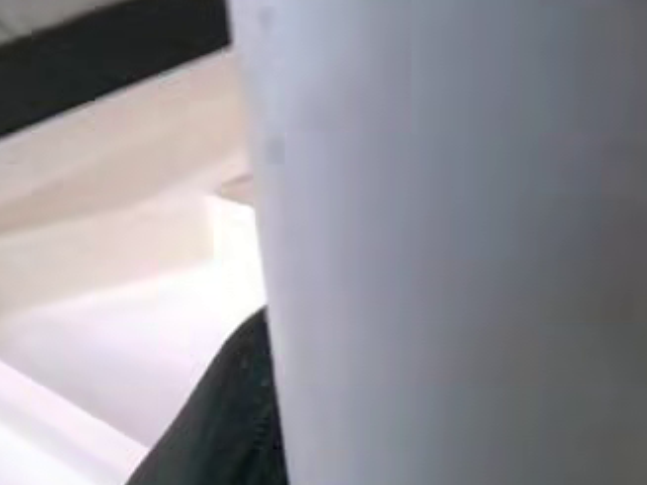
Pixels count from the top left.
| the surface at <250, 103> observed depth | 5.5 cm |
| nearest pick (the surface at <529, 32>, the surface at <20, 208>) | the surface at <529, 32> |
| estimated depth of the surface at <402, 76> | 4.5 cm |
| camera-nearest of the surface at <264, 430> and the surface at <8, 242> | the surface at <264, 430> |
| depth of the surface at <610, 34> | 4.0 cm |
